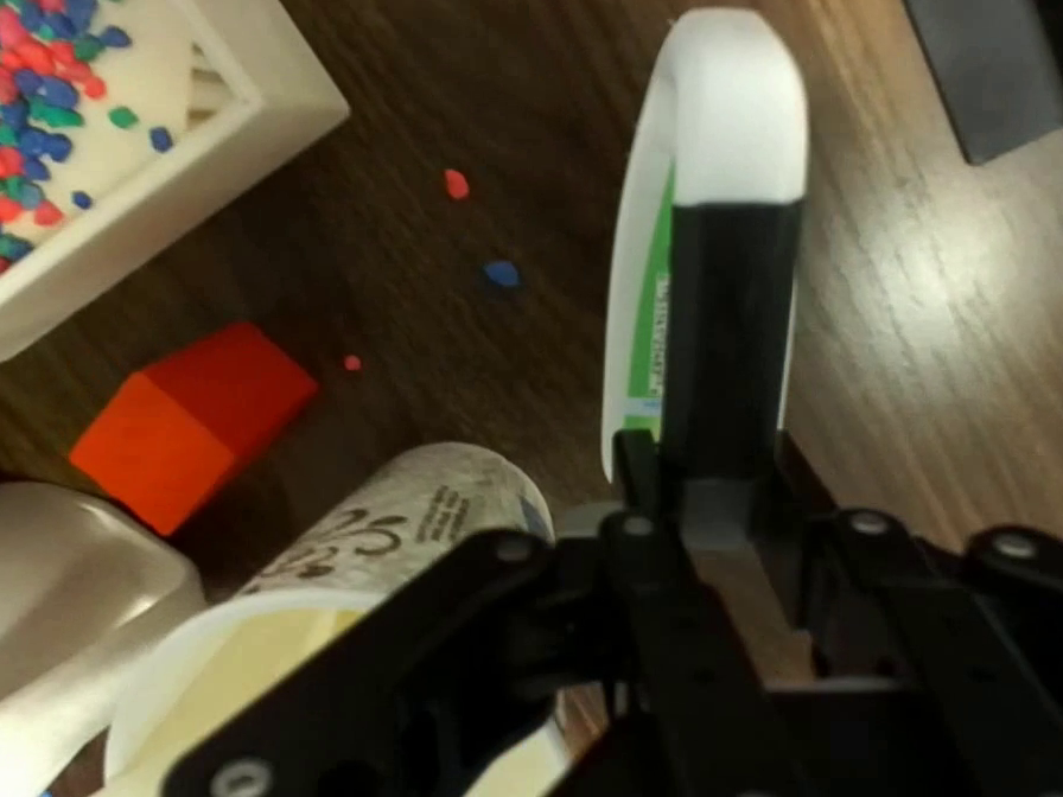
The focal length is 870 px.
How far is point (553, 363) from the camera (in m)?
0.252
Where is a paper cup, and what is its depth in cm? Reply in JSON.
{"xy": [447, 492], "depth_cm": 21.0}
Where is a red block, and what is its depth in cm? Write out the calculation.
Pixel: (199, 409)
Edges: (138, 371), (244, 466)
Span in the image = sqrt((244 - 138)^2 + (466 - 371)^2) = 142 px
Real span ≈ 3.1 cm
Distance from the camera = focal length * real span / span in the image = 870 * 3.1 / 142 = 19.0 cm
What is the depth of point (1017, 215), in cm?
22.9
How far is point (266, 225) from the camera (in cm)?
24.4
